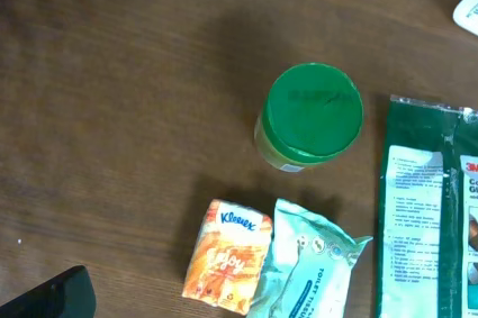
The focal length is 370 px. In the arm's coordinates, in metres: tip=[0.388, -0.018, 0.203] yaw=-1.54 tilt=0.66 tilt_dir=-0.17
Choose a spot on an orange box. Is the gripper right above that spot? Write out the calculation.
Orange box: at (235, 234)
Going straight down, the gripper lands at: (240, 247)
Error right in the image ≈ -0.004 m
Error up in the image ≈ 0.009 m
Image right, in the arm's axes = (cos(yaw), sin(yaw)) = (cos(-1.54), sin(-1.54)) = (0.031, -1.000)
Image up, in the arm's axes = (-sin(yaw), cos(yaw)) = (1.000, 0.031)
Move = error right × image right + error up × image up = -0.004 × (0.031, -1.000) + 0.009 × (1.000, 0.031) = (0.009, 0.004) m
New position = tip + move = (0.388, -0.018) + (0.009, 0.004) = (0.397, -0.014) m
Distance to move = √(0.009² + 0.004²) = 0.010 m
Lined up (within 0.02 m)? 0.010 < 0.02, so yes
